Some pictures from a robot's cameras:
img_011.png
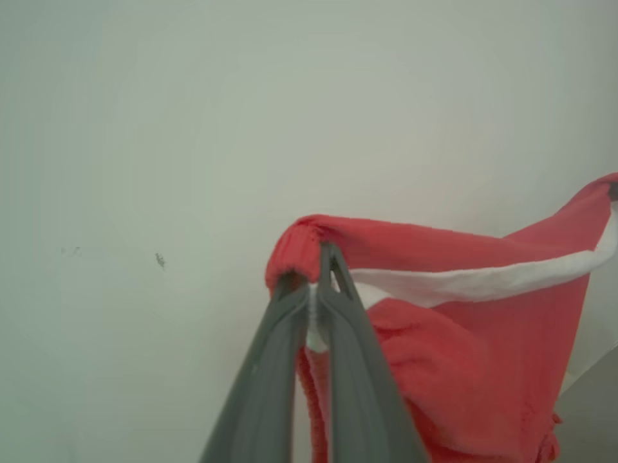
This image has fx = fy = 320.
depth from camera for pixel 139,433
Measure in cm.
21.2
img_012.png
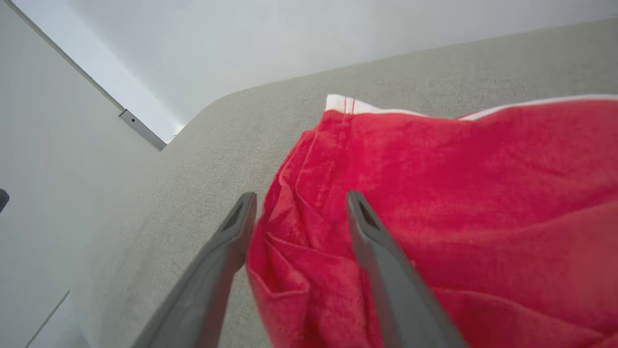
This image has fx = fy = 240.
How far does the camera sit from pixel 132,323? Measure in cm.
22.7
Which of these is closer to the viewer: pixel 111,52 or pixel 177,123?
pixel 111,52
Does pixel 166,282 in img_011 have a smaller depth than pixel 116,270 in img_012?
yes
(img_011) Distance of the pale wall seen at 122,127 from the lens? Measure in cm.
17.5
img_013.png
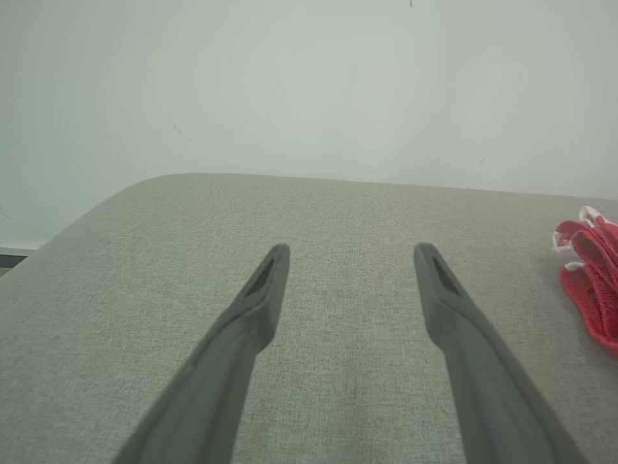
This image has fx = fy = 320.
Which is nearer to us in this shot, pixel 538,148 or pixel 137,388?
pixel 137,388
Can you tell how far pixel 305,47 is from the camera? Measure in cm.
53.0
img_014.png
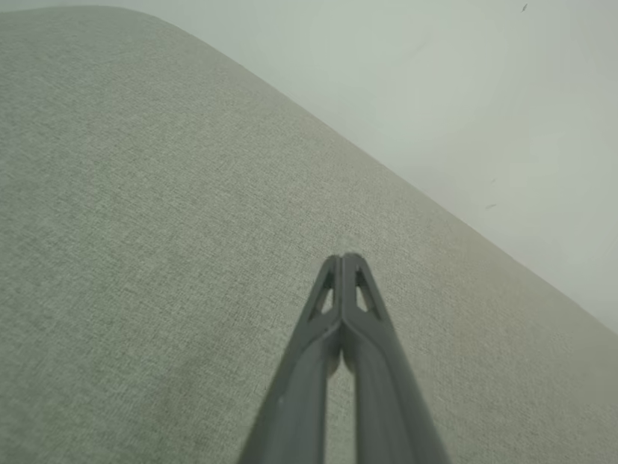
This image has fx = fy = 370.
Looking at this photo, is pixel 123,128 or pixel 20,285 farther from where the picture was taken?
pixel 123,128
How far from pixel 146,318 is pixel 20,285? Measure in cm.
5.1
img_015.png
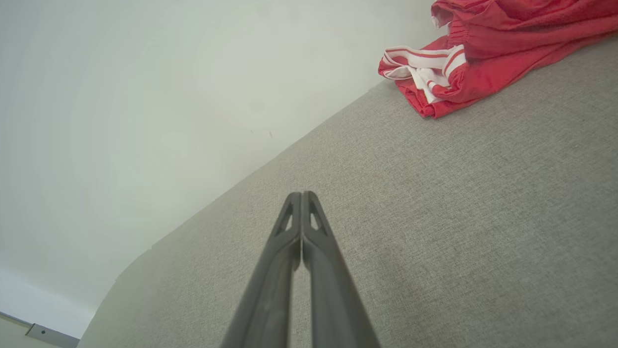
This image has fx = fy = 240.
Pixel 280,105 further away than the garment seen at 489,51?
yes
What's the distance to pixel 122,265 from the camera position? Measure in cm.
84.3
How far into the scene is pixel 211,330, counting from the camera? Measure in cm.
23.7
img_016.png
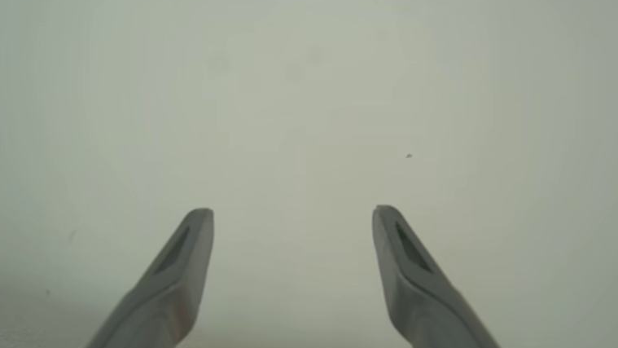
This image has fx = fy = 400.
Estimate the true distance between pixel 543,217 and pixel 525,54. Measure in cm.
19.8
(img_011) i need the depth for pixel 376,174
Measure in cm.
26.4
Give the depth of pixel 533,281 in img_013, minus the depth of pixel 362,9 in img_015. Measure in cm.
-26.2
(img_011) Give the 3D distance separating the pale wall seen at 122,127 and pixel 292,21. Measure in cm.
12.7
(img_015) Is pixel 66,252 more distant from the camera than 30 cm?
yes
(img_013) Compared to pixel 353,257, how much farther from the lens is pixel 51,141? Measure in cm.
37.0
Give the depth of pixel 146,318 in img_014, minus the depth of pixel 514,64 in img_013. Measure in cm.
-32.7
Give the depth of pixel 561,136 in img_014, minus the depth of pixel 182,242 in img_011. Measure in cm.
34.2
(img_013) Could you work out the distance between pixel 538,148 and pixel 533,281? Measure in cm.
44.3
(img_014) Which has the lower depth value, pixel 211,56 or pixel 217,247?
pixel 217,247
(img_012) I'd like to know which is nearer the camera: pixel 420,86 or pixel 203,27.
pixel 420,86
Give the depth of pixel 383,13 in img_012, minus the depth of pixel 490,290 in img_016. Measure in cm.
-10.6
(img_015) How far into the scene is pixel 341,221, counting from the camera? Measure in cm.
23.8
